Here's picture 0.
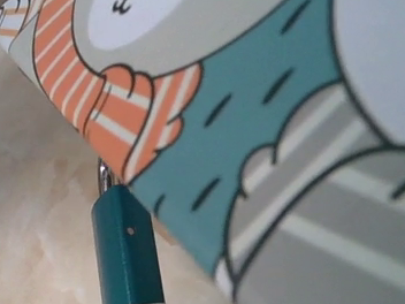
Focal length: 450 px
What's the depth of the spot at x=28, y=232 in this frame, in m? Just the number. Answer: 0.179
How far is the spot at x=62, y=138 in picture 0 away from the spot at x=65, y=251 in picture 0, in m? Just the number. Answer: 0.054
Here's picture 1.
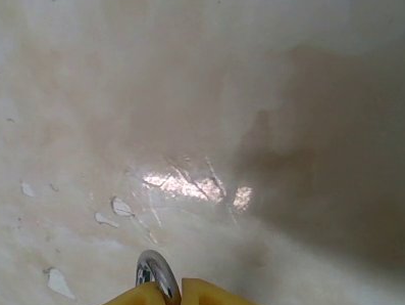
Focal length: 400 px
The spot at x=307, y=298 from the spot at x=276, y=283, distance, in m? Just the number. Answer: 0.009
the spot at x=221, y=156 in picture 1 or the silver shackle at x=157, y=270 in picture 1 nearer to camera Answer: silver shackle at x=157, y=270 in picture 1
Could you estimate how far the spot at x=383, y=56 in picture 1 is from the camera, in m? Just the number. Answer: 0.087
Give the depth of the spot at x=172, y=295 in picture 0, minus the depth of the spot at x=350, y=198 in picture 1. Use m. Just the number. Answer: 0.026
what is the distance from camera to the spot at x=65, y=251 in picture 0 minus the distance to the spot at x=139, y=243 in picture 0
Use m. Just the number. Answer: 0.075
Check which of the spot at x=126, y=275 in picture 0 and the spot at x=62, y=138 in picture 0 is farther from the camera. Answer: spot at x=62, y=138 in picture 0
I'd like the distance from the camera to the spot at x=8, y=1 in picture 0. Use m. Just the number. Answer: 0.090
